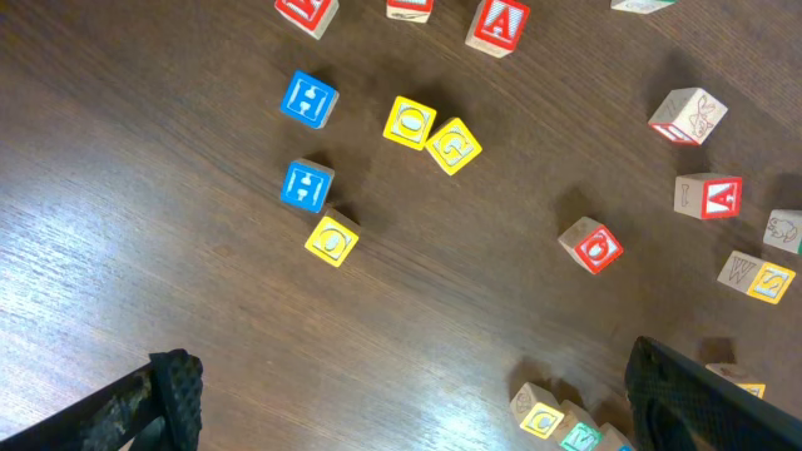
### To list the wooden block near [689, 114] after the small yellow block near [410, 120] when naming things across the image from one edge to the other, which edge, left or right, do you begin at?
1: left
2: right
1

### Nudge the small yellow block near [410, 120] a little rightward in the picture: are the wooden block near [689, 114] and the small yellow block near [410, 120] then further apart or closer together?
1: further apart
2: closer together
2

